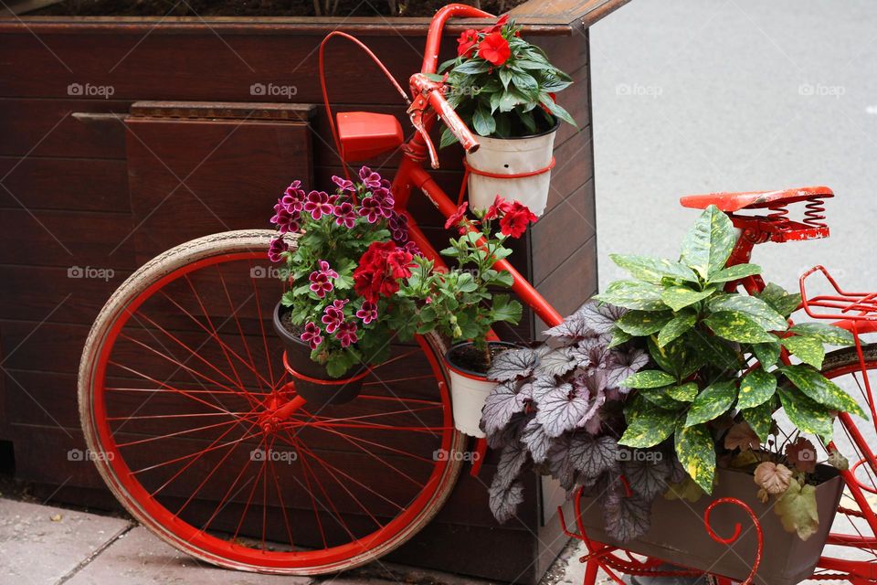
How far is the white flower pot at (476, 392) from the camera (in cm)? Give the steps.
Opposite edges: (494, 341), (462, 434)
Real span ≈ 21.4 cm
Span in the image = √((494 − 462)² + (434 − 341)²) = 98 px
Focal length ≈ 1110 px
Depth = focal length × real span / span in the image = 1110 × 21.4 / 98 = 242.4 cm
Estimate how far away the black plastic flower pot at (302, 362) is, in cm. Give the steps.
Opposite edges: (273, 318), (362, 386)
Real span ≈ 25.8 cm
Span in the image = √((362 − 273)² + (386 − 318)²) = 112 px
Depth = focal length × real span / span in the image = 1110 × 25.8 / 112 = 255.7 cm
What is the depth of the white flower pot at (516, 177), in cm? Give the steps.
Opposite edges: (464, 164), (554, 164)
Real span ≈ 18.9 cm
Span in the image = 554 − 464 = 90 px
Depth = focal length × real span / span in the image = 1110 × 18.9 / 90 = 233.1 cm
